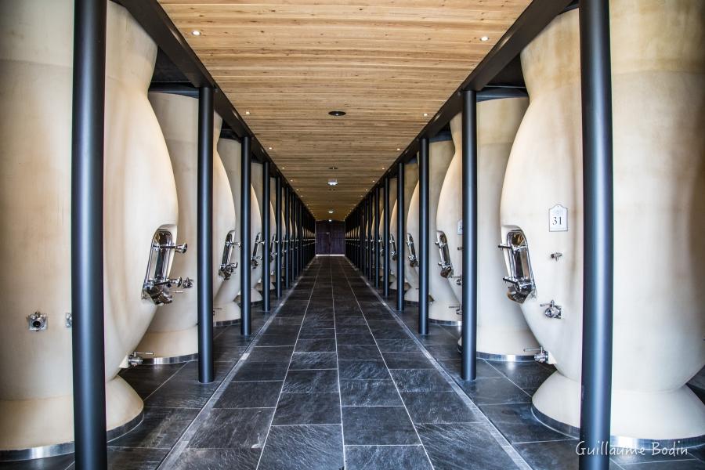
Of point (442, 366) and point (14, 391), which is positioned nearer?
point (14, 391)

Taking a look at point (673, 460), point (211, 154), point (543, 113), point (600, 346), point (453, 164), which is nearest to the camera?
point (600, 346)

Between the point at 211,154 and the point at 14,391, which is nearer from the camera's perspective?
the point at 14,391

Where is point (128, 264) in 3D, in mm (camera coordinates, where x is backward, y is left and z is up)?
(-2730, 1400, -183)

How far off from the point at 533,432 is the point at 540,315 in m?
0.76

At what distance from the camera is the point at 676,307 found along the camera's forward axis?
249 cm

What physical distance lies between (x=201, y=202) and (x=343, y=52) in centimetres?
172

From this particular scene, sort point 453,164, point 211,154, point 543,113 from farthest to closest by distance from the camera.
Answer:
1. point 453,164
2. point 211,154
3. point 543,113

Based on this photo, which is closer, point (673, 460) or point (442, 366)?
point (673, 460)

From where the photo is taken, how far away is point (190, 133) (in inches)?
177

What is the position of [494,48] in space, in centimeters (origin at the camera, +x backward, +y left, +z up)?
(-338, -110, 144)

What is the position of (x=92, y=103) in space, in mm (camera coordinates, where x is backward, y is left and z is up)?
(-1962, 1164, 588)

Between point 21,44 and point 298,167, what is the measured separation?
21.8 ft

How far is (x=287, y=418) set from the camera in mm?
3055

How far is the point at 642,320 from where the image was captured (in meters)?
2.51

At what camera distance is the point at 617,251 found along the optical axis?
8.24 ft

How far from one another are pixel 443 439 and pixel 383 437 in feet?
1.23

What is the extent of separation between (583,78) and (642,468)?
2.07m

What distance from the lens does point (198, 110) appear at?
401 cm

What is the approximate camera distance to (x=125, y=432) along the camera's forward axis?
111 inches

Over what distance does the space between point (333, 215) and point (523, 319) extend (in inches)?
900

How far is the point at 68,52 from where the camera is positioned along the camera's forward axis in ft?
8.40

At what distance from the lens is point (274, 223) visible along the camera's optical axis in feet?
30.8
